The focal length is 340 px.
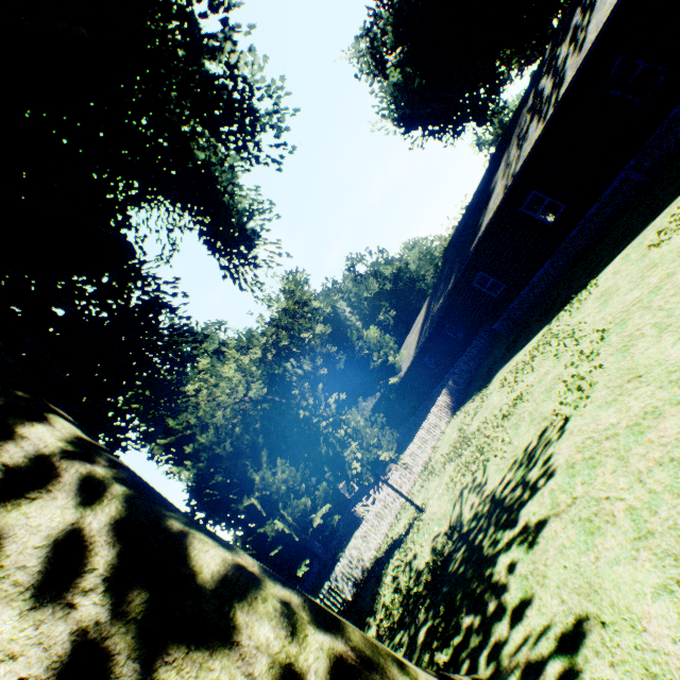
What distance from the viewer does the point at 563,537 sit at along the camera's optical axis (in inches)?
199

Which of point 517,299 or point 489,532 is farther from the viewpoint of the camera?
point 517,299

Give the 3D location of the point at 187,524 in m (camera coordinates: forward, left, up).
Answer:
(2.68, 1.20, -1.45)

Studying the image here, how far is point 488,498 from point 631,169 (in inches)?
547

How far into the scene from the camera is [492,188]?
1756 centimetres

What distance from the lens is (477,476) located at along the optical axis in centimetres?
1055

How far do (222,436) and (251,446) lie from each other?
2814mm

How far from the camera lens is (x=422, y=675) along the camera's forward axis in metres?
2.38

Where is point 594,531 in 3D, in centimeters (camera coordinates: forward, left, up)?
(454, -340, -256)

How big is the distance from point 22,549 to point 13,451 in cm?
87

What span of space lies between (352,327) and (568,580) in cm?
3528

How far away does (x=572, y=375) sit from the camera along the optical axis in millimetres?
8258

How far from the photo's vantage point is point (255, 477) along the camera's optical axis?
29469 mm

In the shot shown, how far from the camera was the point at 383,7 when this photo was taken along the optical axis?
29.2 meters

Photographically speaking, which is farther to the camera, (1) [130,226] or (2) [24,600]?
(1) [130,226]

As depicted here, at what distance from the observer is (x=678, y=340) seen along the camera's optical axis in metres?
5.46

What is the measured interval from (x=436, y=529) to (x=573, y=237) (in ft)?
46.8

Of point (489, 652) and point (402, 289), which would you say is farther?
point (402, 289)

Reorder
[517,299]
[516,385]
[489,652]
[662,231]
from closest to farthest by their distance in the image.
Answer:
1. [489,652]
2. [662,231]
3. [516,385]
4. [517,299]

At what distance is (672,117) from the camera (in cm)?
1186

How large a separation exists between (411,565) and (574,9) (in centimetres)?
2247

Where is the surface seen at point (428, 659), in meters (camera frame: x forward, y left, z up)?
(6.50, -1.70, -6.11)

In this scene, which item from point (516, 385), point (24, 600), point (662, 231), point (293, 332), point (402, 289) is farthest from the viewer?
point (402, 289)
